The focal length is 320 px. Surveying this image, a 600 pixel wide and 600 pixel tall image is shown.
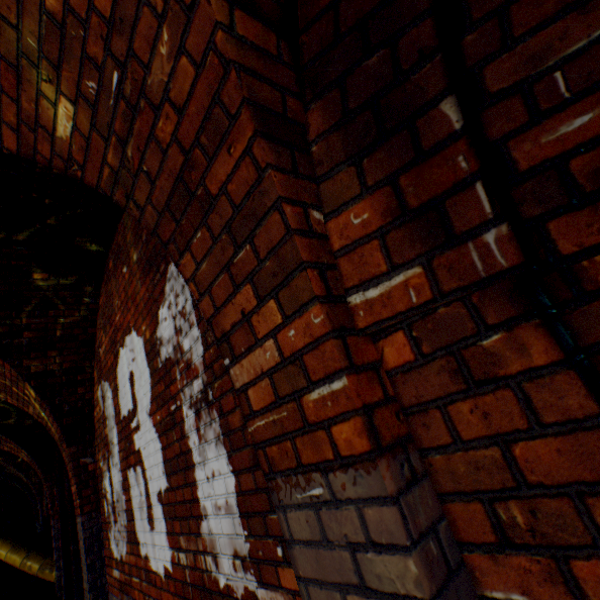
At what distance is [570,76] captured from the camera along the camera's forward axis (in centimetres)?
62

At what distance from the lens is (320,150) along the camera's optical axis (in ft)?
3.01

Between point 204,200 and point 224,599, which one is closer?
point 204,200

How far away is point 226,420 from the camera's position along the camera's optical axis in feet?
5.39

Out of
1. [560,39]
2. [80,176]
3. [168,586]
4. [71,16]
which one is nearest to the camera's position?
[560,39]

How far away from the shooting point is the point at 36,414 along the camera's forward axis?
4743 mm

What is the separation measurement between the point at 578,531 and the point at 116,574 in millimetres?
4719

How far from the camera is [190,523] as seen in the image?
2010mm

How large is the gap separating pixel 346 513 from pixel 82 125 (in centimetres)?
168

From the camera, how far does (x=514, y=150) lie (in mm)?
686

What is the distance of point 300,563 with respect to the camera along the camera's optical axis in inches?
35.6

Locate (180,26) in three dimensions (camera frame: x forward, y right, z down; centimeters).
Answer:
(92, -34, -77)

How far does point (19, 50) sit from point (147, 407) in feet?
7.55

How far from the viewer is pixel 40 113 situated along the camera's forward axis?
1407mm

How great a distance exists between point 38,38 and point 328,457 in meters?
1.74

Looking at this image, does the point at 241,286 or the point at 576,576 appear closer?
the point at 576,576

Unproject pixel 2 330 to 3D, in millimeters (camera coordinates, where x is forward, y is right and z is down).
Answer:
(3684, -3336, 344)

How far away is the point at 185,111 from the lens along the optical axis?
3.34ft

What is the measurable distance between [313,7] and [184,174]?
63 centimetres

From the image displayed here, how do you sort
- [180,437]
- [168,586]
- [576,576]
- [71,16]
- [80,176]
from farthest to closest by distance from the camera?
[168,586] > [180,437] > [80,176] > [71,16] > [576,576]

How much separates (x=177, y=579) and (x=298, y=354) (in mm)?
2337

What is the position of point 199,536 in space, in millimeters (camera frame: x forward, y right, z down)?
(1910, -590, 1394)
